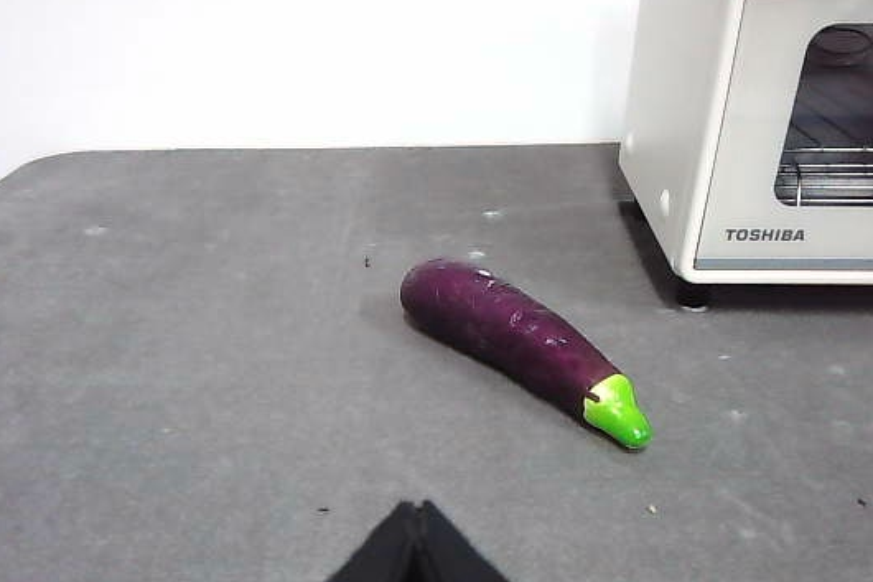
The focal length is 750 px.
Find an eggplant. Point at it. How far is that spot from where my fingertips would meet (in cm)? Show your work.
Where the fingertips would meet: pixel (420, 555), depth ≈ 12.3 cm
Eggplant: pixel (455, 300), depth ≈ 39.0 cm
Ahead = object depth − fingertip depth = 39.0 − 12.3 = 26.7 cm
Right of the fingertips ≈ 2.0 cm
Down from the fingertips ≈ -6.9 cm
Distance = √(ahead² + right² + down²) = √(26.7² + 2.0² + (-6.9)²) = 27.6 cm
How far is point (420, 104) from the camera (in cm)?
71.7
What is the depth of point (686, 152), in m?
0.407
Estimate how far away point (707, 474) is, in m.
0.318
